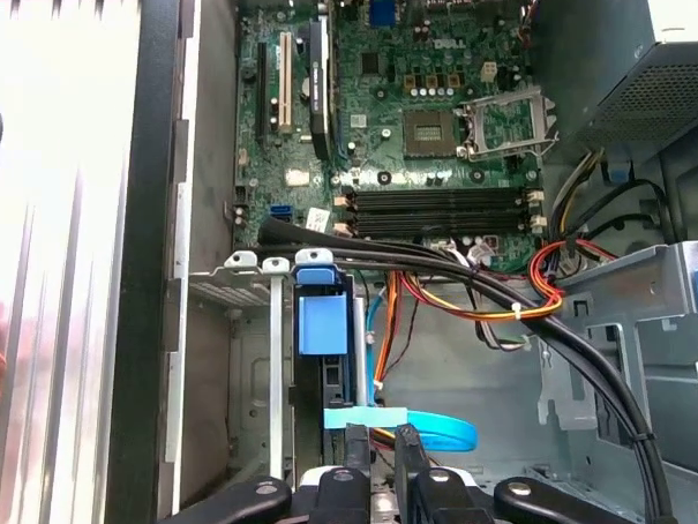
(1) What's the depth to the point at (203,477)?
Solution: roughly 26.9 centimeters
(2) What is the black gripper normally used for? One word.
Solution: Grasping
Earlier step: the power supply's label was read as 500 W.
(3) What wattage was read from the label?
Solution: 500 W
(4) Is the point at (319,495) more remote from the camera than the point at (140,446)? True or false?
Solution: false
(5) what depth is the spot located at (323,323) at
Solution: roughly 20.7 centimeters
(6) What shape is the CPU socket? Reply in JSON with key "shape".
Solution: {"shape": "square"}
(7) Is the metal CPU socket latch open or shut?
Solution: Open
